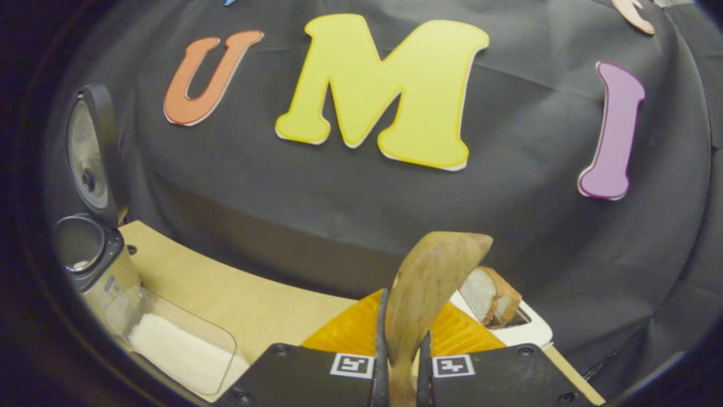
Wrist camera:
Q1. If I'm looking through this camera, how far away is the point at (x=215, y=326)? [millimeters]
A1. 338mm

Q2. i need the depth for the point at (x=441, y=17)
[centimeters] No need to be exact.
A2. 32cm

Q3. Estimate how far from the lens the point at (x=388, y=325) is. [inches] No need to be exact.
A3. 4in

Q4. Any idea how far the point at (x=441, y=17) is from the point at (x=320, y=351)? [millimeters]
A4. 538mm

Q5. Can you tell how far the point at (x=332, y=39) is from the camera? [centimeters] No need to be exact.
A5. 38cm

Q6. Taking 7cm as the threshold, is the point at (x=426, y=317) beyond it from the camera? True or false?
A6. true

